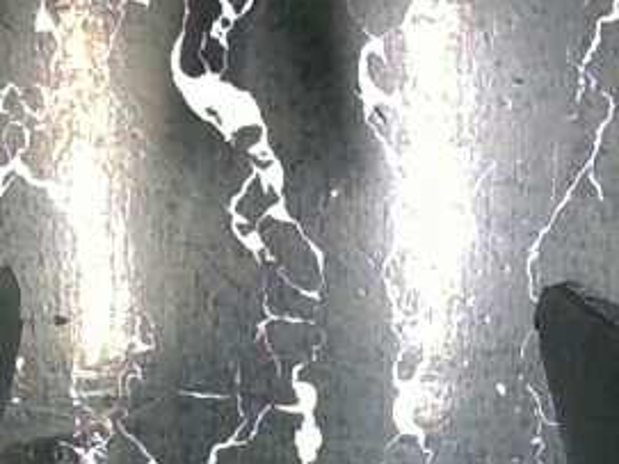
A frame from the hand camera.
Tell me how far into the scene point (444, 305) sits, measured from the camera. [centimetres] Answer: 28.4 centimeters.
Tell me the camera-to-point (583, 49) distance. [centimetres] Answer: 26.2 centimeters.
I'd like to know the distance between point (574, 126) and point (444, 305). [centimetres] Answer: 6.8 centimeters.
